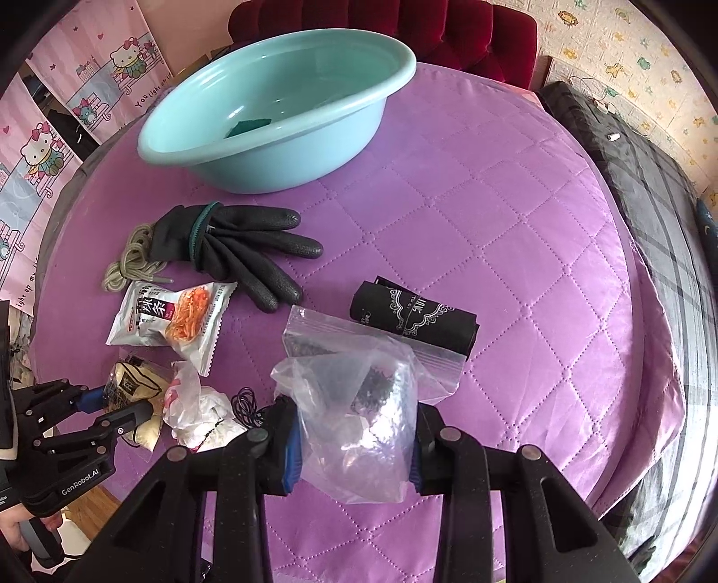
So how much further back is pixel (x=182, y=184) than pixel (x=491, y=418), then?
Approx. 102 millimeters
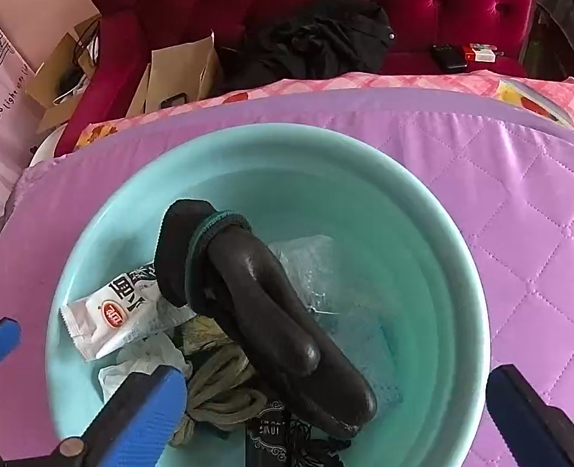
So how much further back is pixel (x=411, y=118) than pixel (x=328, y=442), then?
Approx. 108 millimeters
